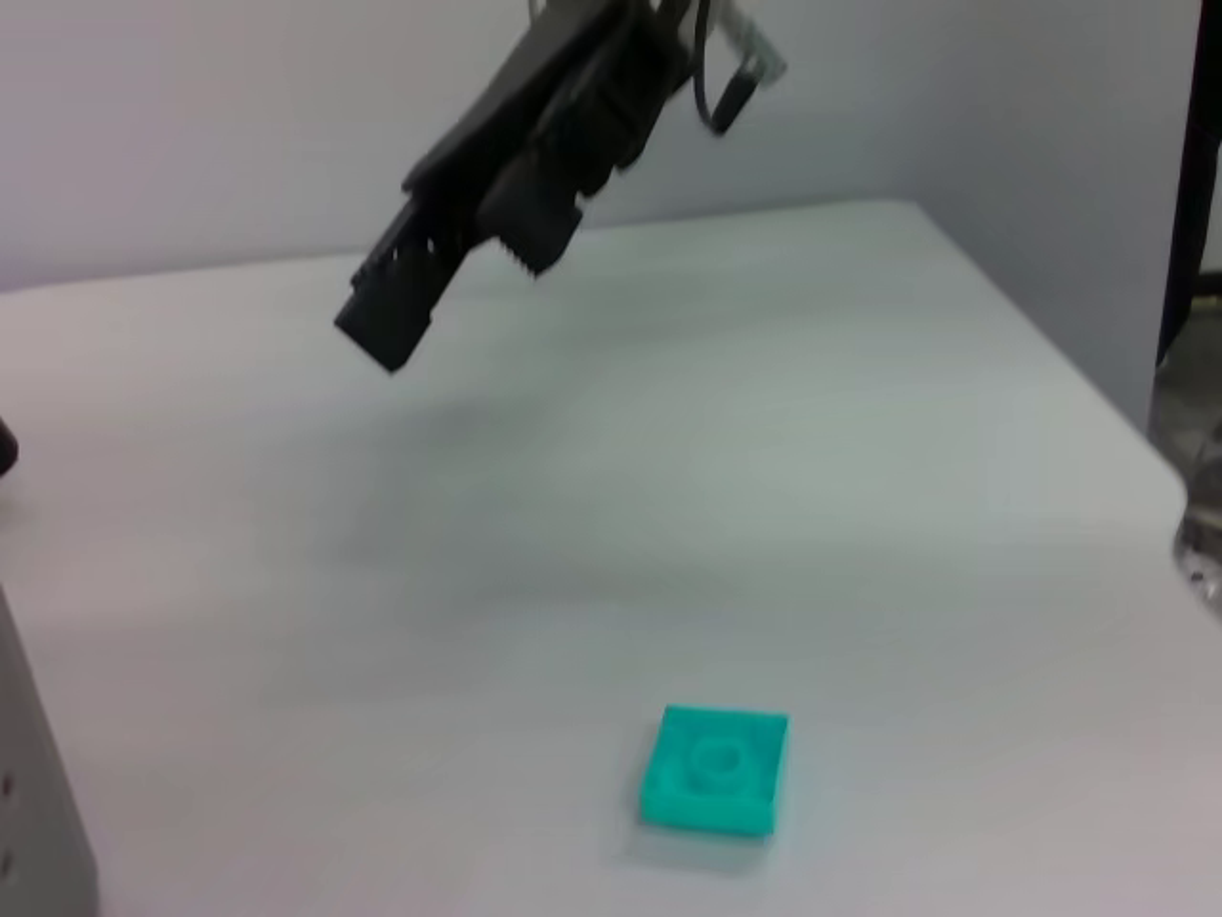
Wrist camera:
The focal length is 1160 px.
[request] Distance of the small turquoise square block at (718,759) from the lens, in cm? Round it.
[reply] 28
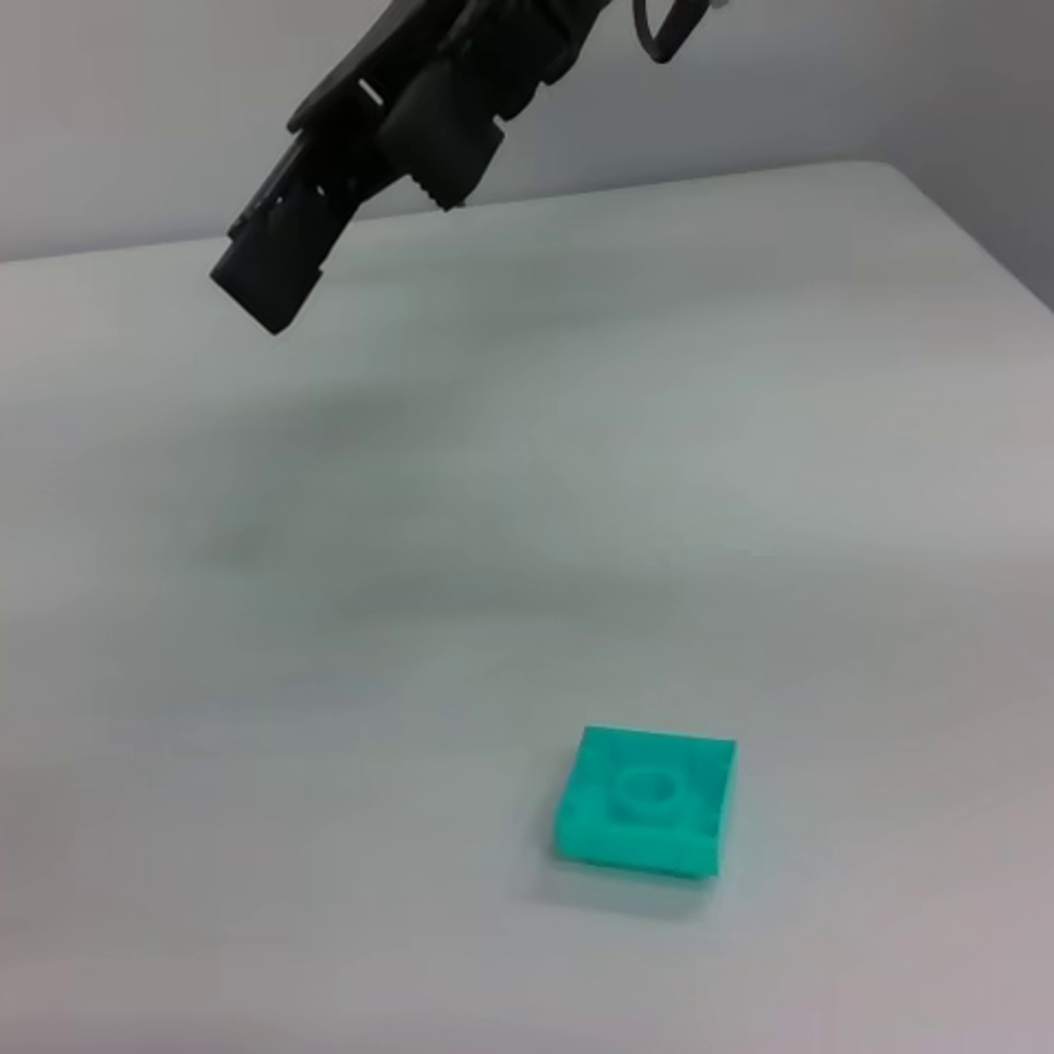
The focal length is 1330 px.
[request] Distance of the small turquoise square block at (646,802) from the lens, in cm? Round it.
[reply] 27
